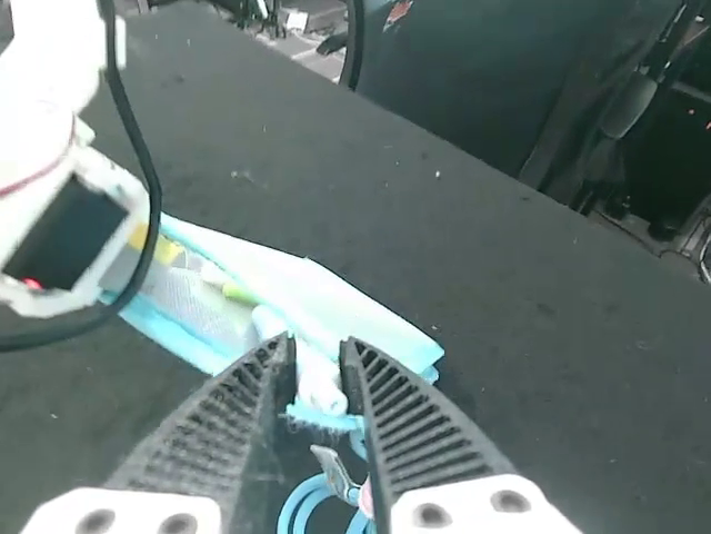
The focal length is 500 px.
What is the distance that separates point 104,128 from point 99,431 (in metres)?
0.29

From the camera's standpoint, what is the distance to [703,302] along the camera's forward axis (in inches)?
15.48

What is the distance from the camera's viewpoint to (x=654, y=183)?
1.39 meters

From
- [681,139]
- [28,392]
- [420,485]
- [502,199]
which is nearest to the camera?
[420,485]

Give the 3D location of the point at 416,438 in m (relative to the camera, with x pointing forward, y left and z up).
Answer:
(0.094, -0.013, -0.033)

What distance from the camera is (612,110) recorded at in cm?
77.5

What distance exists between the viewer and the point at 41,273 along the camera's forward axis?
142 millimetres

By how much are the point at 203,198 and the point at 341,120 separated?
16.7cm

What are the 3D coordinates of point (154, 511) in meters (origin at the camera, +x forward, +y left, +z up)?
(0.073, 0.028, -0.036)

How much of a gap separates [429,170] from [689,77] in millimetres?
1081

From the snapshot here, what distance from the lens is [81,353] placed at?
314mm

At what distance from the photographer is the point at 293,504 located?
269mm

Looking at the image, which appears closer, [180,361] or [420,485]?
[420,485]

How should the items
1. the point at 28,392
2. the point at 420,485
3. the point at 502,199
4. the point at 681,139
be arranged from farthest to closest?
the point at 681,139 → the point at 502,199 → the point at 28,392 → the point at 420,485

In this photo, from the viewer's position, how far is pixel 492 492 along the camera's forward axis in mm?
77

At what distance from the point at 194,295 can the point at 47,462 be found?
0.17 metres

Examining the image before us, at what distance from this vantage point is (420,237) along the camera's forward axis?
1.338 feet

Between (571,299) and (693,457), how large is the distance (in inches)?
4.93

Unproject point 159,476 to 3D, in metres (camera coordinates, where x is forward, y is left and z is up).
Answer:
(0.083, 0.031, -0.035)

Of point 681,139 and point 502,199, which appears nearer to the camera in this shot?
point 502,199

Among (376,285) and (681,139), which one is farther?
(681,139)

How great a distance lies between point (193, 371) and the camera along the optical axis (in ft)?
1.03

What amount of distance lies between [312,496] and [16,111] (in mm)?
229
